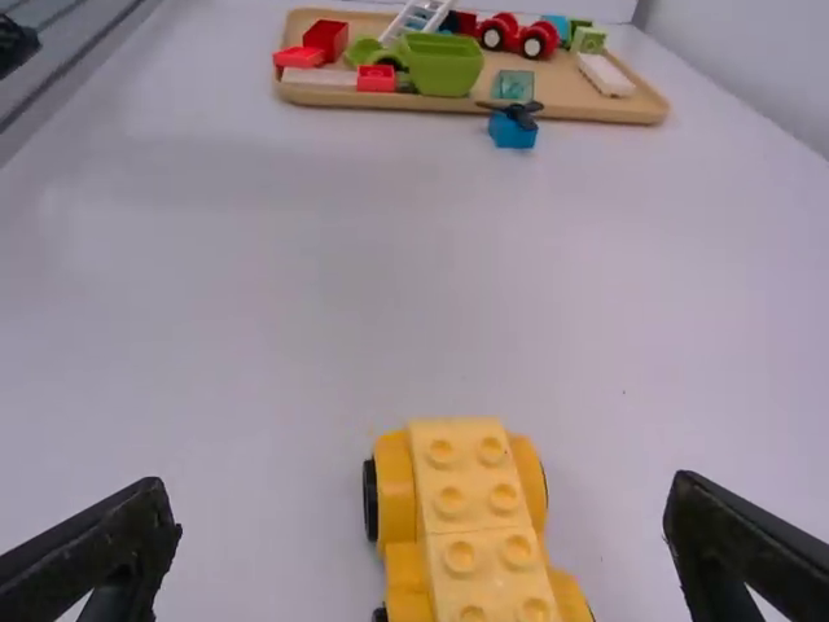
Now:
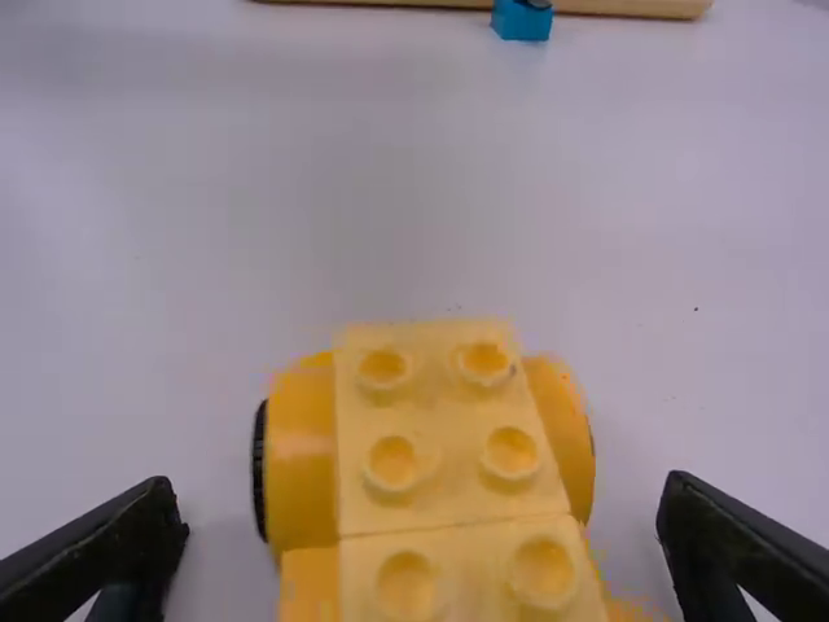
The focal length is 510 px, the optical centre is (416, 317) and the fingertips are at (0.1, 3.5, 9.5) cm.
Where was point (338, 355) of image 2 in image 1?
[415, 441]
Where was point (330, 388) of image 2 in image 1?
[409, 456]
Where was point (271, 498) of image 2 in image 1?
[381, 515]
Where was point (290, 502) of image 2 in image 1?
[392, 517]
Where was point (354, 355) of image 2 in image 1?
[425, 442]
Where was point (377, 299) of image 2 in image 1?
[416, 383]
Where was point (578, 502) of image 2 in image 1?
[536, 520]
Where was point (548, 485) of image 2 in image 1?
[522, 512]
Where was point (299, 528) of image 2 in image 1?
[397, 530]
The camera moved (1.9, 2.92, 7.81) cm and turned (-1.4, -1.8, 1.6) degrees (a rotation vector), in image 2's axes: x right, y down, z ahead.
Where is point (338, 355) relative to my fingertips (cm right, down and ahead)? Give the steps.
Same point in image 1: (415, 441)
Lens distortion: small
Without the rotation = (415, 441) rotated by (1.4, 1.8, -1.6) degrees = (434, 428)
Parallax in x = 434 − 338 = 96 px
Pixels from centre = 434 − 416 = 18 px
Depth = (focal length × move right − pixels from centre × move ahead) / parallax = (510 × 1.9 − 18 × 7.81) / 96 = (969 − 140.58) / 96 = 828.42 / 96 = 8.6 cm
Right of the camera = (x − centre x) × depth / focal length = (338 − 416) × 8.6 / 510 = -1.3 cm
Down from the camera = (y − centre y) × depth / focal length = (355 − 317) × 8.6 / 510 = 0.6 cm
From the fingertips = (right, down, depth) − fingertips = (-1.3, 0.6, 8.6) − (0.1, 3.5, 9.5) = (-1.4, -2.9, -0.9) cm
Between the fingers? no
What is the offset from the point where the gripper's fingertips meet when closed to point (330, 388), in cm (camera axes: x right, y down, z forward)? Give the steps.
Same point in image 1: (409, 456)
Lens distortion: small
Without the rotation = (409, 456) rotated by (1.4, 1.8, -1.6) degrees = (429, 443)
Parallax in x = 429 − 330 = 99 px
Pixels from centre = 429 − 416 = 13 px
Depth = (focal length × move right − pixels from centre × move ahead) / parallax = (510 × 1.9 − 13 × 7.81) / 99 = (969 − 101.53) / 99 = 867.47 / 99 = 8.8 cm
Right of the camera = (x − centre x) × depth / focal length = (330 − 416) × 8.8 / 510 = -1.5 cm
Down from the camera = (y − centre y) × depth / focal length = (388 − 317) × 8.8 / 510 = 1.2 cm
From the fingertips = (right, down, depth) − fingertips = (-1.5, 1.2, 8.8) − (0.1, 3.5, 9.5) = (-1.6, -2.3, -0.7) cm
Between the fingers? no
